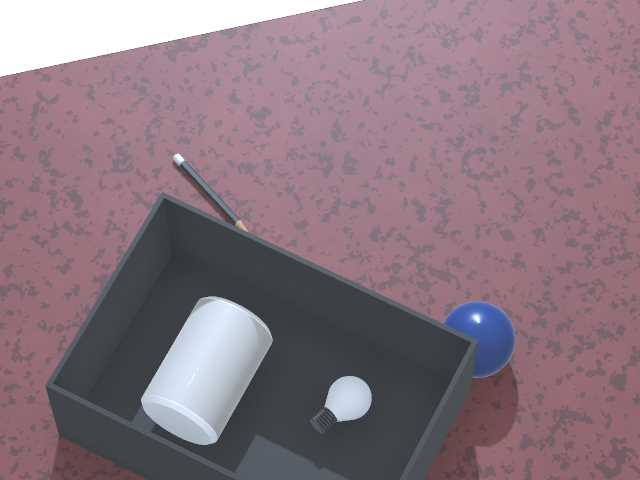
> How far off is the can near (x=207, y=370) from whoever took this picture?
It's 199 cm away.
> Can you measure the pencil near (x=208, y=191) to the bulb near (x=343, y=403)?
25 cm
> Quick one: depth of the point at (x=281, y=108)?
218 cm from the camera.
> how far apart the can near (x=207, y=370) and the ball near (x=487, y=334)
24 cm
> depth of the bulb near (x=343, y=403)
202 cm from the camera.
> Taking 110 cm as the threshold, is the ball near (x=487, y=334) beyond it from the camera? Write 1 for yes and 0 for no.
1
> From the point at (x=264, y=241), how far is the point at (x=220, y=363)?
I'd say 11 cm.
